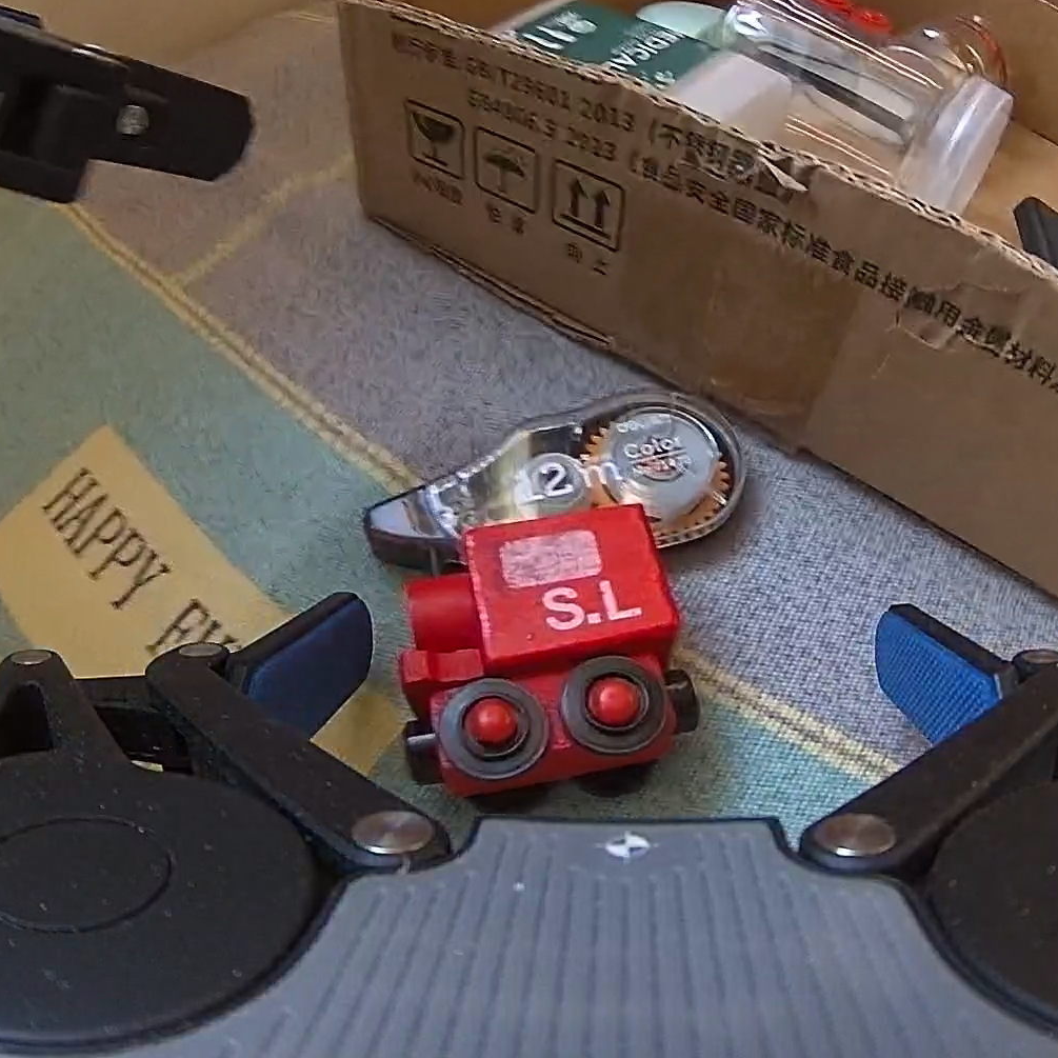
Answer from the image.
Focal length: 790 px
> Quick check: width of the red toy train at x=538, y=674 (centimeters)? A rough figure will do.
roughly 5 centimeters
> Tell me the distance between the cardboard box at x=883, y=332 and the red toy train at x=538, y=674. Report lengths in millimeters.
roughly 94 millimeters
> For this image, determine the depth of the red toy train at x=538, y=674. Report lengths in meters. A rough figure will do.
roughly 0.12 meters
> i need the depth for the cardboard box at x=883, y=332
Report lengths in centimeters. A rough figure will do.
roughly 15 centimeters
